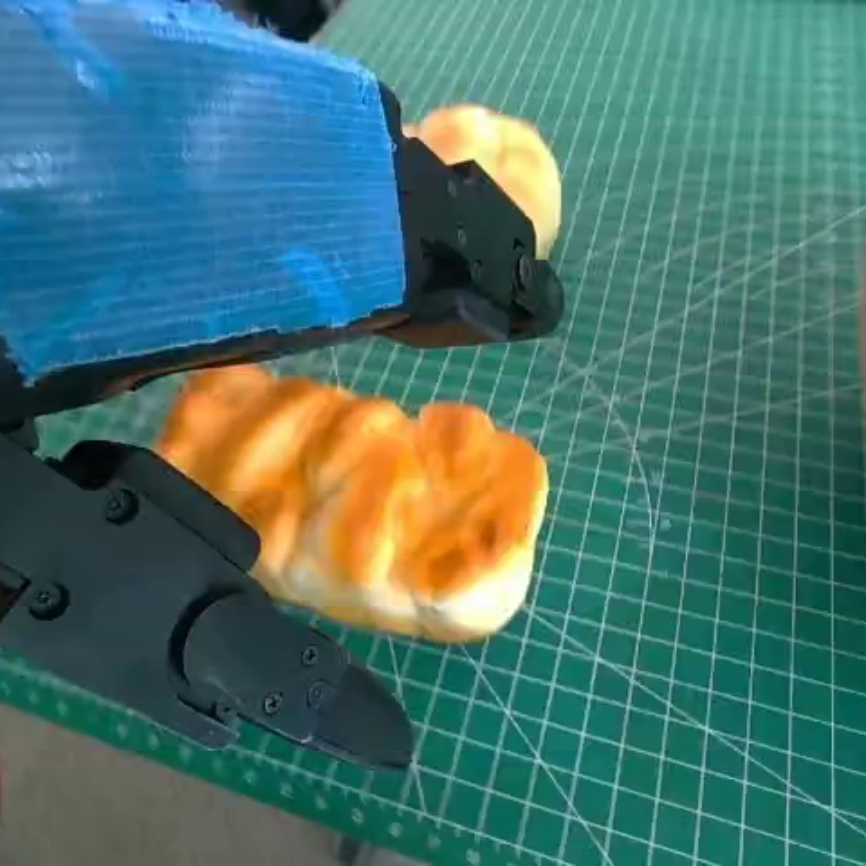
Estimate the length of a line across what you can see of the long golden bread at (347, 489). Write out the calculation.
True size: about 5.7 cm
Opposite edges: (324, 616), (364, 396)
Apparent size = sqrt((364 - 324)^2 + (616 - 396)^2) = 224 px
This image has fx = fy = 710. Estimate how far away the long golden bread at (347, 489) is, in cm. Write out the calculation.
Depth = focal length * true size / apparent size = 710 * 5.7 / 224 = 18.1 cm
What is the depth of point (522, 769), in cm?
17.3
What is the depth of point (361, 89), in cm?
8.3
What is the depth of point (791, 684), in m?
0.18
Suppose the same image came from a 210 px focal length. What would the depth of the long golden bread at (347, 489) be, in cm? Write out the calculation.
Depth = focal length * true size / apparent size = 210 * 5.7 / 224 = 5.3 cm
